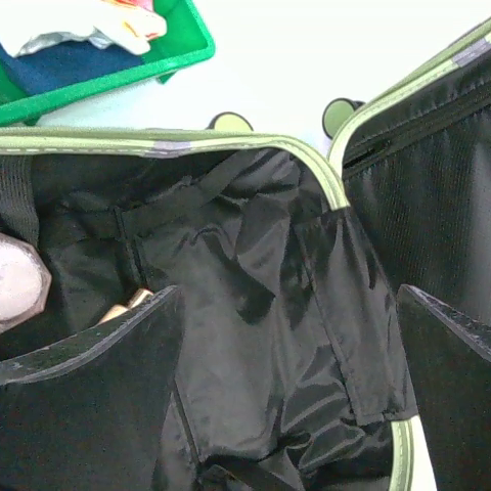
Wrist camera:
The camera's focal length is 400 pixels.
Is the green tray @ (85, 87) beyond where the jaws end up after a 500 mm advance along their pointing direction? No.
Lateral offset, tool tip to the green tray @ (85, 87)? Left: 162 mm.
What lateral offset separates the pink round jar @ (1, 284) from the gripper's fingertips? Left: 194 mm.
